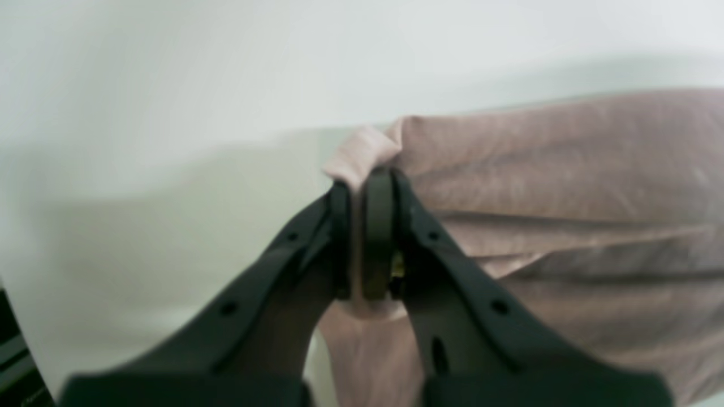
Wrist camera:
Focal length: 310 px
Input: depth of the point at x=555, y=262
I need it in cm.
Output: 14.4 cm
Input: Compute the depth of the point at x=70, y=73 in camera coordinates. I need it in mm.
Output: 191 mm
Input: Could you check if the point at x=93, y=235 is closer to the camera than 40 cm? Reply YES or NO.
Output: YES
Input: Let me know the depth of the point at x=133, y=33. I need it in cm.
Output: 17.8 cm
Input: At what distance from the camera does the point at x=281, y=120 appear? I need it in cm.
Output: 17.1 cm
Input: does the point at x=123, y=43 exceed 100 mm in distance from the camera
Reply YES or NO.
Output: YES
